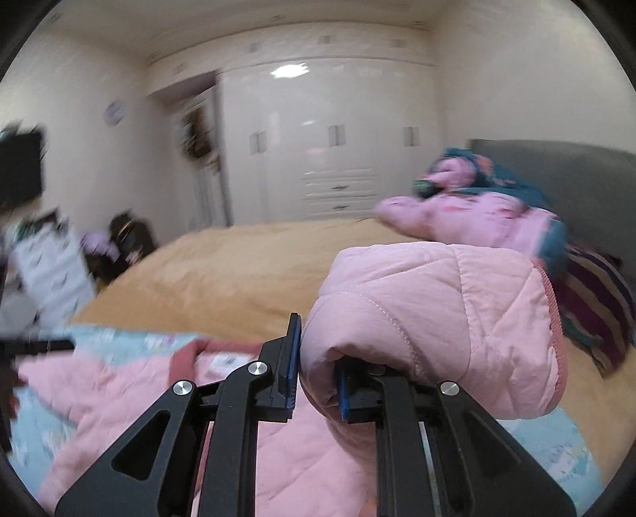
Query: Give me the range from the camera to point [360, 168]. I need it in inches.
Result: It's roughly 92.5 in from the lens.
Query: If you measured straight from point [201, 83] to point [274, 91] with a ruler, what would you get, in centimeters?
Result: About 101.5 cm, straight-line.
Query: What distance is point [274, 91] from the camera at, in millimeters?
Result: Point [274, 91] sits about 2036 mm away.
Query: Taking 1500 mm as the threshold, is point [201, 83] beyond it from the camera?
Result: yep
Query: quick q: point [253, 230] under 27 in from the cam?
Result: nope
